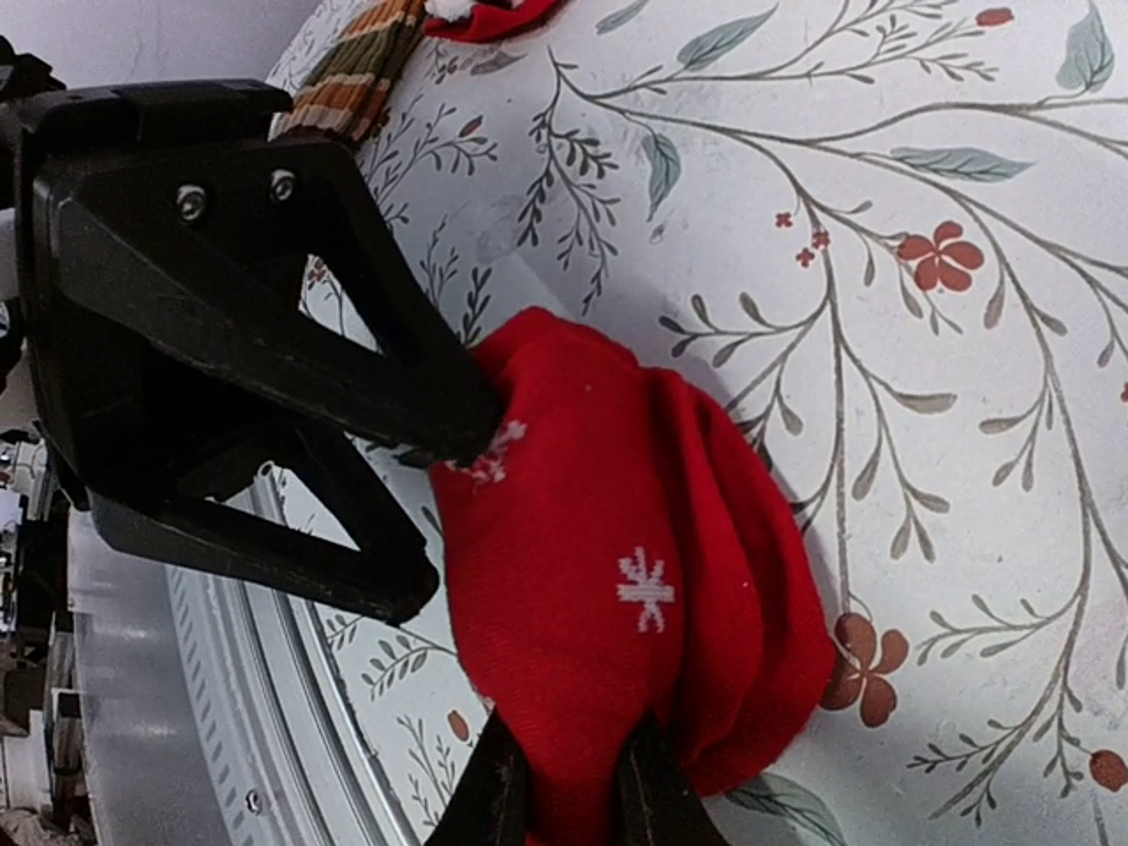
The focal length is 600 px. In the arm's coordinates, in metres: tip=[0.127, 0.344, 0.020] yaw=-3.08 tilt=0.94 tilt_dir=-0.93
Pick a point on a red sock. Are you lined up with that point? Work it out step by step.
Red sock: at (628, 577)
Spot straight below the gripper: (575, 726)
Error right in the picture ~ 0.019 m
Error up in the picture ~ 0.026 m
Picture right, in the arm's axes = (cos(yaw), sin(yaw)) = (cos(-3.08), sin(-3.08)) = (-0.998, -0.062)
Picture up, in the arm's axes = (-sin(yaw), cos(yaw)) = (0.062, -0.998)
Move = error right * picture right + error up * picture up = 0.019 * (-0.998, -0.062) + 0.026 * (0.062, -0.998) = (-0.017, -0.027) m
New position = tip + move = (0.127, 0.344) + (-0.017, -0.027) = (0.110, 0.317) m
Distance to move = sqrt((-0.017)**2 + (-0.027)**2) = 0.032 m
Lined up (within 0.02 m)? 0.032 >= 0.02, so no
